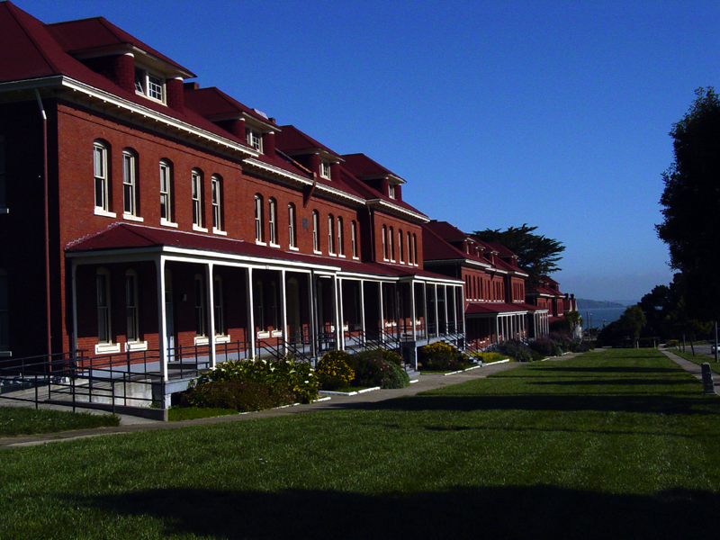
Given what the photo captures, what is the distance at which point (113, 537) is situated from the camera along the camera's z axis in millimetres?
6168

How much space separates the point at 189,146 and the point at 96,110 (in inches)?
178

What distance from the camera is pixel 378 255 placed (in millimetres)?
41938

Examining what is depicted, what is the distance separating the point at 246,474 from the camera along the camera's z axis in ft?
28.6

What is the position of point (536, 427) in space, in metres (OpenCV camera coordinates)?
(3.31, 2.96, 13.76)

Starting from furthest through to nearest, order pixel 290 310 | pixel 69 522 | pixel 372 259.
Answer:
1. pixel 372 259
2. pixel 290 310
3. pixel 69 522

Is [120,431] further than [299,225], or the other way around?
[299,225]

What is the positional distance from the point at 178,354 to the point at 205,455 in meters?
13.0

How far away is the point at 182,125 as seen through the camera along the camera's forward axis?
22.9 metres

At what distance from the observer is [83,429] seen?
1430 cm

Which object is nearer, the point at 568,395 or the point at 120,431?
the point at 120,431

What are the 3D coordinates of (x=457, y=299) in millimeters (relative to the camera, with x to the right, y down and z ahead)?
(7080, 2121, 53219)

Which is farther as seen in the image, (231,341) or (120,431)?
(231,341)

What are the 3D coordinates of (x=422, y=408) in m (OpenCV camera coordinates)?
(1.51, 3.34, 17.73)

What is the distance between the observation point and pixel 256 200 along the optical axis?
29.7 m

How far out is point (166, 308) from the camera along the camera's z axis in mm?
22703

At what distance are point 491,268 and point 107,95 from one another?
52763 millimetres

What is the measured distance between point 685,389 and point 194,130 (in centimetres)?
1799

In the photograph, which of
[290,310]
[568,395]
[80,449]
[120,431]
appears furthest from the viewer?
[290,310]

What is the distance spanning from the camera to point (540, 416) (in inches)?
629

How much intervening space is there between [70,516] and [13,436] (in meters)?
7.27

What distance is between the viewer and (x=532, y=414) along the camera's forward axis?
53.6 feet

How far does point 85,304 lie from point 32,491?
12.1 metres
